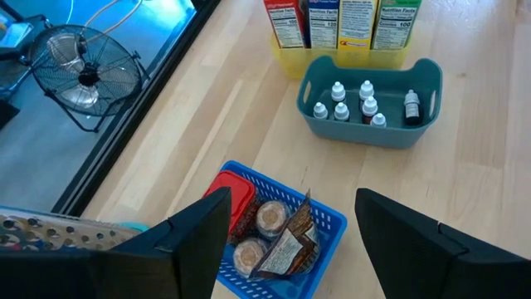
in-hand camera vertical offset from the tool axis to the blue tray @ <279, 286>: 18.1 centimetres down
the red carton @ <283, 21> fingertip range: 31.7 centimetres
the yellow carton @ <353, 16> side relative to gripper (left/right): right
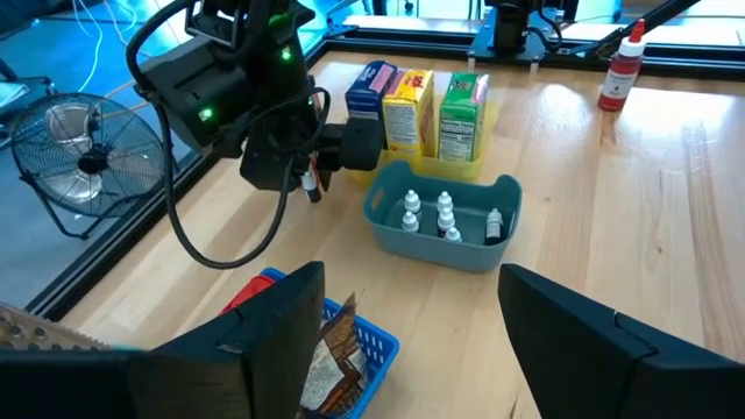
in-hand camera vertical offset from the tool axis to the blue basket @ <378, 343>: 15.0 centimetres down
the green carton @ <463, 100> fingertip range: 32.1 centimetres
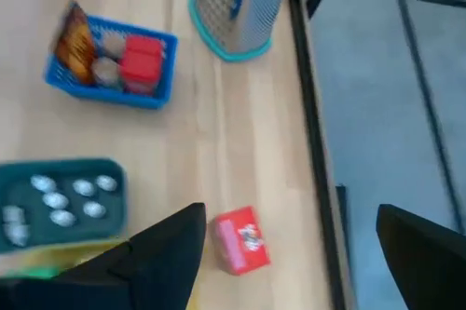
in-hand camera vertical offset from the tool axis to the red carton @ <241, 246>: 14.8 centimetres down
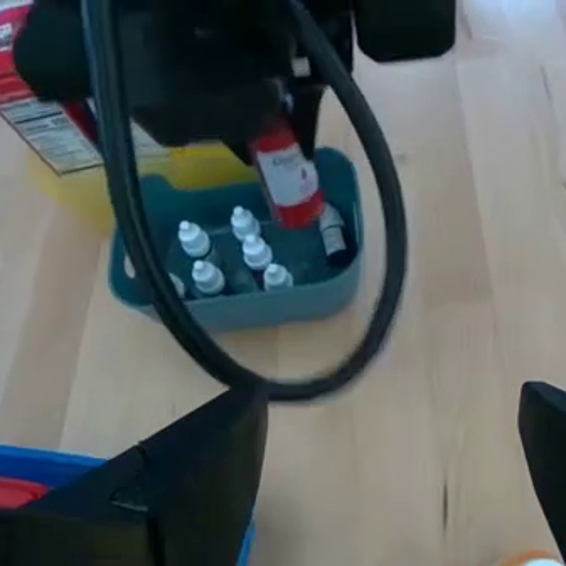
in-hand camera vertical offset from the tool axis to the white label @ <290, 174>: 2.2 centimetres up
